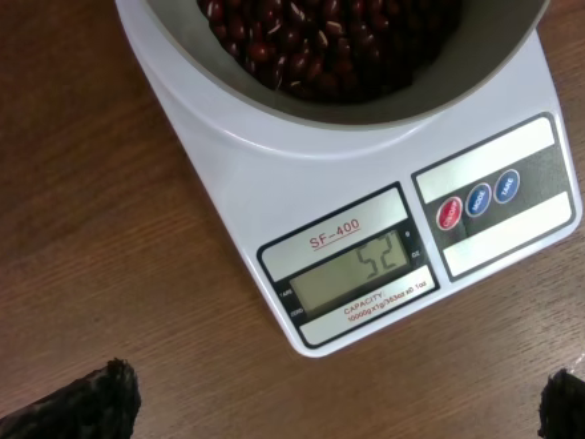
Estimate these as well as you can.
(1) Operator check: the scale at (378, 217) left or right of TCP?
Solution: right
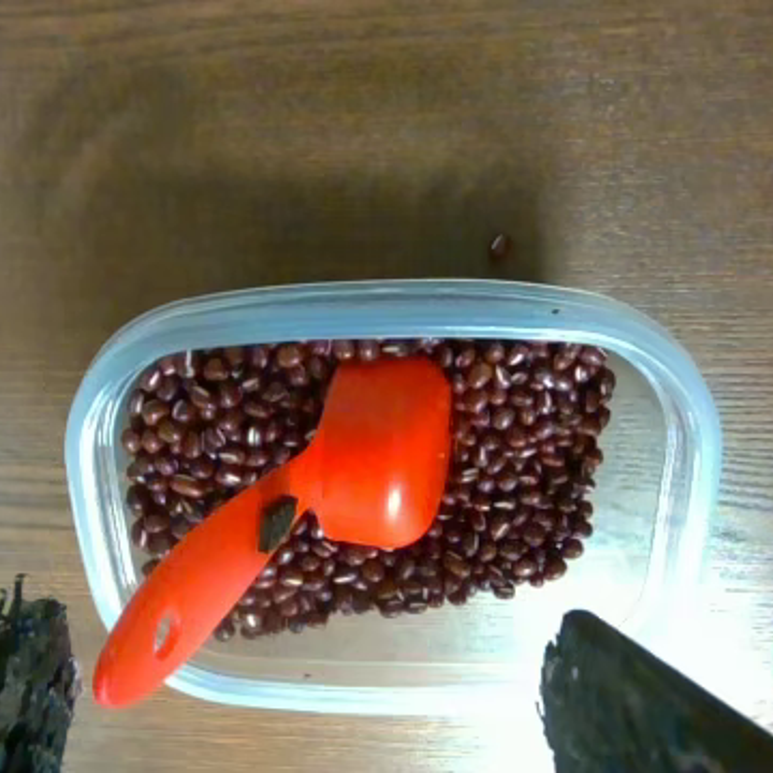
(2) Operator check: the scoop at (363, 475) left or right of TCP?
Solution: right
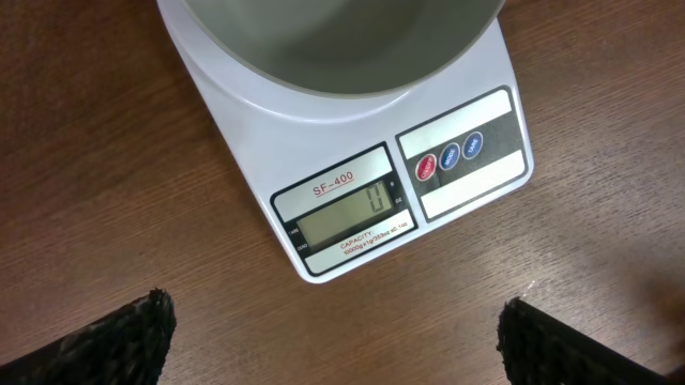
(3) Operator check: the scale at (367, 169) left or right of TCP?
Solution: right
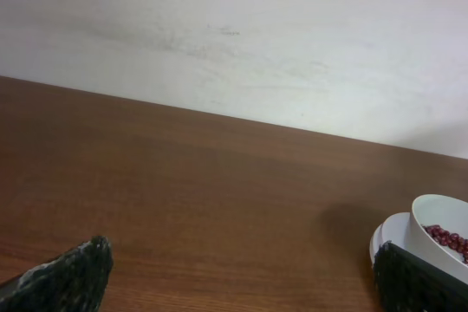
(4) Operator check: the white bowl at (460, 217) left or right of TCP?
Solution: right
